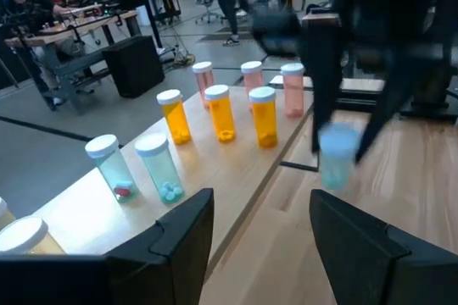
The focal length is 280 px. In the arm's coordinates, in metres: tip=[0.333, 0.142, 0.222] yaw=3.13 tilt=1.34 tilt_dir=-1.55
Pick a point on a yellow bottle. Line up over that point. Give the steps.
Yellow bottle: pixel (263, 93)
Spot straight below the gripper: below the picture
Gap right in the picture ≈ 0.007 m
Gap up in the picture ≈ 0.178 m
Picture right, in the arm's axes = (cos(yaw), sin(yaw)) = (cos(3.13), sin(3.13)) = (-1.000, 0.012)
Picture up, in the arm's axes = (-sin(yaw), cos(yaw)) = (-0.012, -1.000)
Move = gap right * picture right + gap up * picture up = 0.007 * (-1.000, 0.012) + 0.178 * (-0.012, -1.000) = (-0.009, -0.178) m
New position = tip + move = (0.333, 0.142) + (-0.009, -0.178) = (0.324, -0.036) m
Length of the move = sqrt((-0.009)^2 + (-0.178)^2) = 0.178 m
Already lined up (within 0.02 m)? 0.178 >= 0.02, so no
